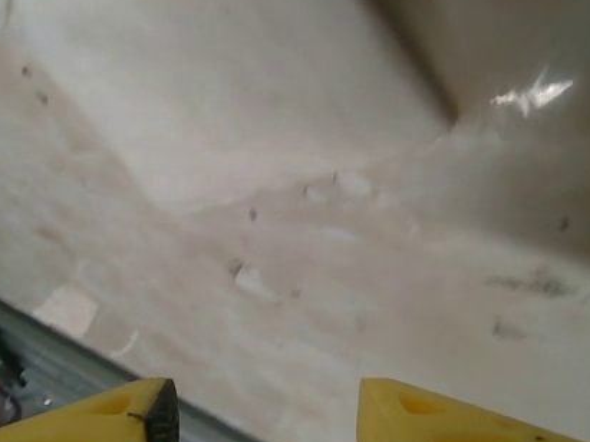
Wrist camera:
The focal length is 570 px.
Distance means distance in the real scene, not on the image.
I want to know how far point (82, 261) is from point (251, 330). Round it.
Answer: 9 cm
does the camera sit more than 10 cm from point (150, 205)
Answer yes or no.
Answer: Yes
Using depth, how far is point (150, 205) from point (241, 152)? Round it.
Answer: 5 cm
closest to cam between point (241, 152) and point (251, 330)?
Answer: Point (241, 152)
Between point (333, 238) and point (82, 261), how much farther out is the latter? Round it.
Answer: 9 cm
does point (448, 329) exceed 6 cm in distance from the camera
Answer yes or no.
Answer: Yes
